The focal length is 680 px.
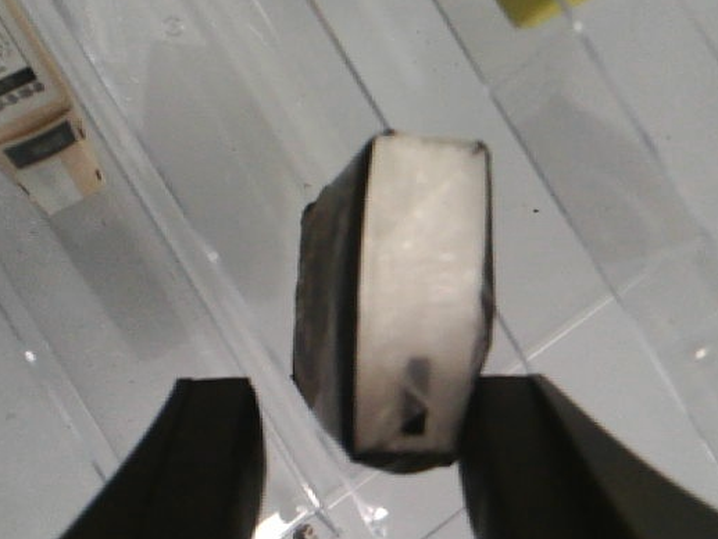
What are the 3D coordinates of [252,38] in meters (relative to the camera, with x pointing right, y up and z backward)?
(-0.042, 0.090, -0.264)

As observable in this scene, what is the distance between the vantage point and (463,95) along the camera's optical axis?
0.947ft

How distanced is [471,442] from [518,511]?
2.0 cm

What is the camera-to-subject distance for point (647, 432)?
298 millimetres

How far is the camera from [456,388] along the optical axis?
0.350 feet

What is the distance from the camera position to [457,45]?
0.290m

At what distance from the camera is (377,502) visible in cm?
26.1

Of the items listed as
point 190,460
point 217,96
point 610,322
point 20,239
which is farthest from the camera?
point 610,322

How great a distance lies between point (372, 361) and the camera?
0.104 metres

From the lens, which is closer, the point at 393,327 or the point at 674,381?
the point at 393,327

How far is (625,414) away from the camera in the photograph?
0.296 m

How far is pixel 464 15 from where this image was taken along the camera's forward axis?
11.50 inches

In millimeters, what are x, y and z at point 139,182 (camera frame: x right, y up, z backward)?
(-80, 32, -246)

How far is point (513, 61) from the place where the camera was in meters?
0.297

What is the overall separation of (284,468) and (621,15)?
0.249 m

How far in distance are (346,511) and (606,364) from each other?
0.126 meters

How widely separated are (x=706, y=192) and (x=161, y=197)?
24.3 cm

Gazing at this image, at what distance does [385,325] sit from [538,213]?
205 mm

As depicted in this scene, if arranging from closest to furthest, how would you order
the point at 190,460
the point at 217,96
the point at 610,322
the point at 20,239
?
the point at 190,460 → the point at 20,239 → the point at 217,96 → the point at 610,322

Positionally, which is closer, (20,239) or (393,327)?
(393,327)

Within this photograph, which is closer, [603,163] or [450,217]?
[450,217]

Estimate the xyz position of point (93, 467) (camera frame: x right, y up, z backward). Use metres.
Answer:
(-0.090, -0.067, -0.234)

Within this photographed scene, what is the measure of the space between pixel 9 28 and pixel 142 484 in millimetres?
120
